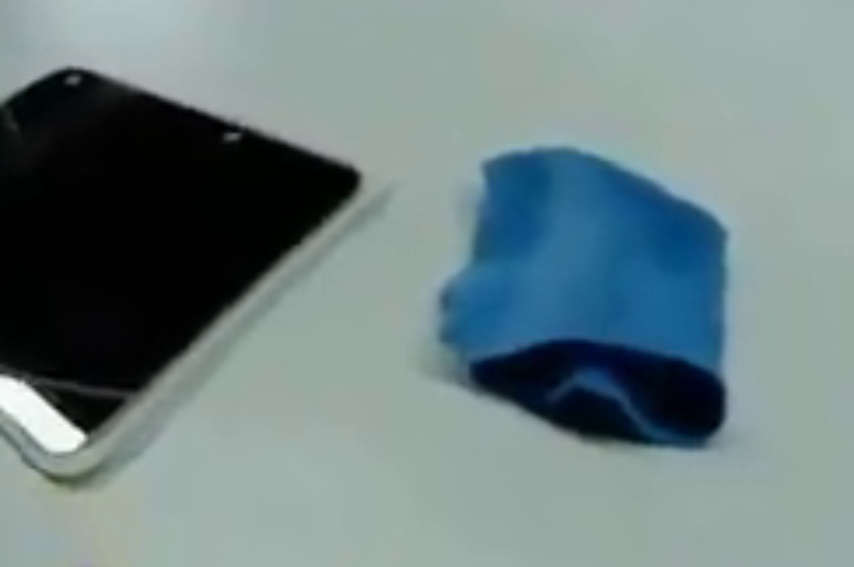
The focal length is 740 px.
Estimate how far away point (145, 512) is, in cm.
17.3
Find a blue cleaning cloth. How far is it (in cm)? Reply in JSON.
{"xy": [582, 313], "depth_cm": 20.3}
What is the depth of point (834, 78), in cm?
39.4
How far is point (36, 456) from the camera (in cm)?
17.8
